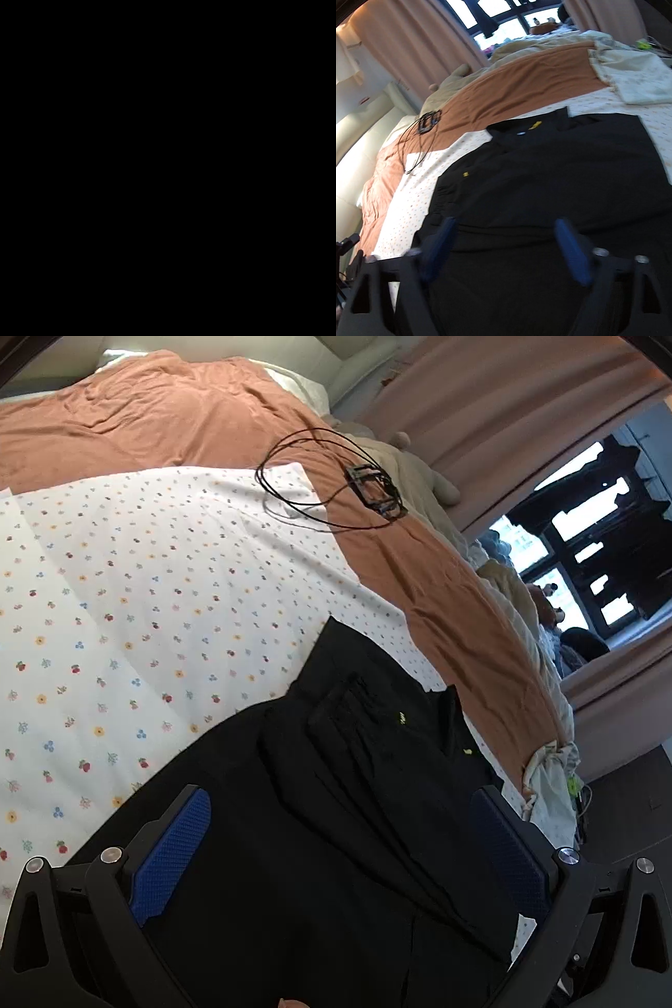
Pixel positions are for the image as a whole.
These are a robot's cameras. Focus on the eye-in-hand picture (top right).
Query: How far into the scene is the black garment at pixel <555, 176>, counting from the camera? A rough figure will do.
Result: 0.27 m.
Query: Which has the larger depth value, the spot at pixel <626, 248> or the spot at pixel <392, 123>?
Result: The spot at pixel <392, 123>.
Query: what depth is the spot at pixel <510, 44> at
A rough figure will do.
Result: 0.77 m.
